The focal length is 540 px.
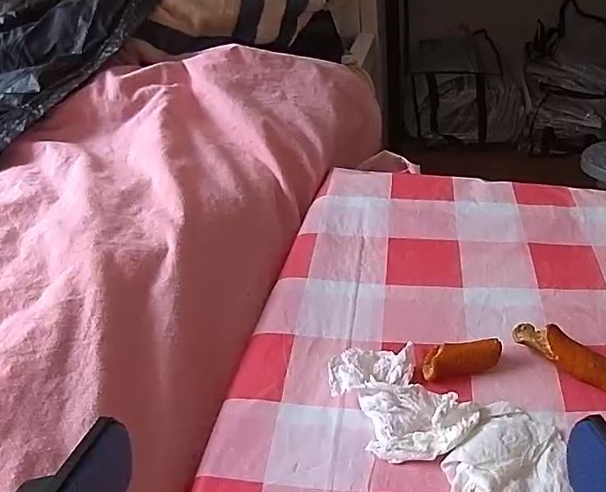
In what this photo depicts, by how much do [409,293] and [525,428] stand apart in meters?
0.133

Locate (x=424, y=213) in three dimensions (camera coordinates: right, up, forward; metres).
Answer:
(0.101, 0.028, 0.446)

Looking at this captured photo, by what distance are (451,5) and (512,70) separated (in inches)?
11.63

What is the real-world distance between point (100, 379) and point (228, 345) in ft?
0.298

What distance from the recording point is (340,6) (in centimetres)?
96.9

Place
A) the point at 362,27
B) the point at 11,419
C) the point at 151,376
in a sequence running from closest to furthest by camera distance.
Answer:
the point at 11,419 → the point at 151,376 → the point at 362,27

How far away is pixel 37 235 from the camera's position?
0.385 meters

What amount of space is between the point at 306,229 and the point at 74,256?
0.185 meters

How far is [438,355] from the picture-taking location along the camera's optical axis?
306mm

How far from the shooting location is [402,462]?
0.880 feet

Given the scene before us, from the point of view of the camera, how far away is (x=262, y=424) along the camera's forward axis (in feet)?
0.968

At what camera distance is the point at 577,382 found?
0.295m

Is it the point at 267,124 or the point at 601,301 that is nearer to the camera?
the point at 601,301

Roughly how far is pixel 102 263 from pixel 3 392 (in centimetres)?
11.1

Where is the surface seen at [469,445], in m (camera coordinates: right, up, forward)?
(0.086, -0.104, 0.261)

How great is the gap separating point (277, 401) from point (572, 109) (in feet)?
4.287

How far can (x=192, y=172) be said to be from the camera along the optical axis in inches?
17.42

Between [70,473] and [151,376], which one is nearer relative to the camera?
[70,473]

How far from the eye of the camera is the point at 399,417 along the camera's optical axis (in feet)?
0.934

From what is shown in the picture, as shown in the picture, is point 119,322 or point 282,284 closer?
point 119,322

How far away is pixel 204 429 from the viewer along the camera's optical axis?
0.298 meters

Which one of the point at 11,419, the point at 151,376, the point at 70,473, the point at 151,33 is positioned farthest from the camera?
the point at 151,33

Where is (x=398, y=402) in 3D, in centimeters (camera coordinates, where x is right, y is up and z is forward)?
(5.2, -8.7, 28.9)
